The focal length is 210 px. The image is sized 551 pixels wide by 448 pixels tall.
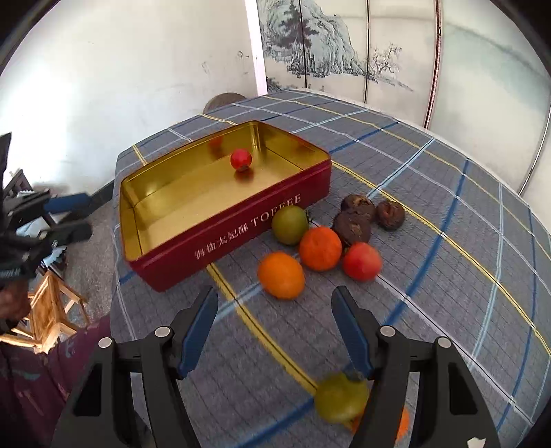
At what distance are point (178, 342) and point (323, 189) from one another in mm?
216

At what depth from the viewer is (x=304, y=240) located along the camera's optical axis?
0.178 meters

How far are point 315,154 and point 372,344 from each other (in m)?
0.221

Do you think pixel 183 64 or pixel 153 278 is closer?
pixel 153 278

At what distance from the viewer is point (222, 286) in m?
0.181

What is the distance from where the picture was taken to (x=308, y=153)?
0.250 m

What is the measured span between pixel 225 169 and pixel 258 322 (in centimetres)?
23.0

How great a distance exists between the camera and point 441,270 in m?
0.167

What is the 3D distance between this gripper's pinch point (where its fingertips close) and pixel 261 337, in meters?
0.049

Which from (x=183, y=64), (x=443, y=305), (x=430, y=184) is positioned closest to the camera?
(x=443, y=305)

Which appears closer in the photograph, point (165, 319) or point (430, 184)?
point (165, 319)

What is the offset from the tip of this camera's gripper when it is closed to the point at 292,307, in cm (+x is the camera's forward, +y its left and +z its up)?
(3.5, -1.3, -2.3)

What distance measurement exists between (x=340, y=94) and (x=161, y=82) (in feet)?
4.260

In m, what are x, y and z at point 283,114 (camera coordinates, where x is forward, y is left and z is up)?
(0.455, -0.022, 0.291)

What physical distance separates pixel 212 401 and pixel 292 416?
59 mm

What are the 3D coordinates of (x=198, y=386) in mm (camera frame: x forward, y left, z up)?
(124, 58, -116)

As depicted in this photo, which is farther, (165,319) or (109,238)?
(109,238)

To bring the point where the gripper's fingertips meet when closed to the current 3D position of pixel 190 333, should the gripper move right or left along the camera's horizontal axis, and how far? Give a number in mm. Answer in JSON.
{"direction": "left", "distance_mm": 33}

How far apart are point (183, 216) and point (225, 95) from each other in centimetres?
165.2

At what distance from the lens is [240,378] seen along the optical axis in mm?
129

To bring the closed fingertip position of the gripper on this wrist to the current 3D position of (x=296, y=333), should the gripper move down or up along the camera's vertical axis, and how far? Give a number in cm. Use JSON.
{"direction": "down", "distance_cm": 3.9}

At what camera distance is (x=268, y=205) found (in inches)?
7.78

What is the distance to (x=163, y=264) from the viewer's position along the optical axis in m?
0.163

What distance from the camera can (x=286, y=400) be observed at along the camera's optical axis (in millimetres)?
116

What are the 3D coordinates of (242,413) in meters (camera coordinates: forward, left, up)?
(0.110, 0.023, -0.128)

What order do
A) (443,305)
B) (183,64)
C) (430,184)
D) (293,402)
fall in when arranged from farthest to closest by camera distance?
(183,64), (430,184), (443,305), (293,402)

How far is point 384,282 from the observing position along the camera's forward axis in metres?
0.169
